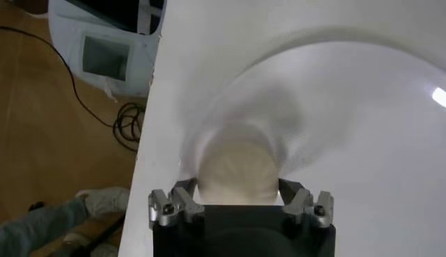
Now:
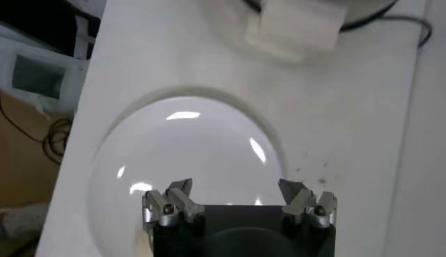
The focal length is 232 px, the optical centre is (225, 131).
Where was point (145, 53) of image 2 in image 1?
out of view
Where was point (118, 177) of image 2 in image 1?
hidden
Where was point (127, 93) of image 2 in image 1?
[221, 50]
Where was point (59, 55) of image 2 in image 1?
[123, 32]
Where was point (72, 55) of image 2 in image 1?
[135, 31]
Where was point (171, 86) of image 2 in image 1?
[290, 34]
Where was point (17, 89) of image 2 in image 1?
[87, 72]
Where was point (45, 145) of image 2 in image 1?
[115, 130]
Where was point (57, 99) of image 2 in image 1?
[123, 81]
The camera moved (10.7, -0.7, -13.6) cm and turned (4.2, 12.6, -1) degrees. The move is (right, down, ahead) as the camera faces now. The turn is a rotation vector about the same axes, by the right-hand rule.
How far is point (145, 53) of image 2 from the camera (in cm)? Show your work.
In image 1: out of view, so can't triangulate
Depth ≈ 39.4 cm
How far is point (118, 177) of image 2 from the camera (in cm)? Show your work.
In image 1: hidden, so can't triangulate
Depth ≈ 37.0 cm
